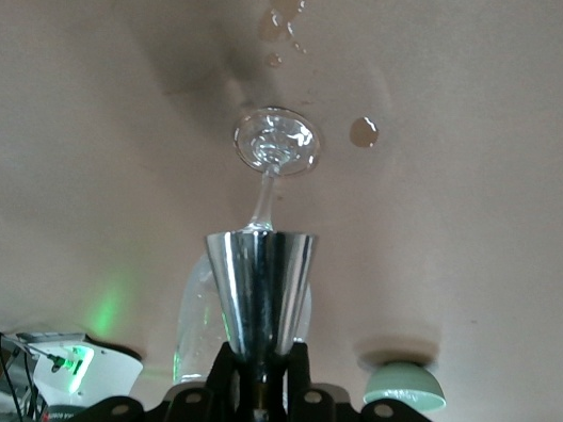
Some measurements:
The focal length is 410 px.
<question>The point at (481, 291) farther than the point at (47, 156) by? A rough figure will do.</question>
<answer>10cm</answer>
<question>how far the point at (243, 344) from the point at (39, 360)
A rough figure will do.</question>
<answer>83cm</answer>
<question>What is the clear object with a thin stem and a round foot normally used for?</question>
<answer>Holding drinks</answer>
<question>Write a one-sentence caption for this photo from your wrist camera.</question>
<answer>A black gripper holds objects over a pale, wet surface with a few drops of liquid on it.</answer>
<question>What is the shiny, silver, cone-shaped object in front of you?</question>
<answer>A metal jigger</answer>
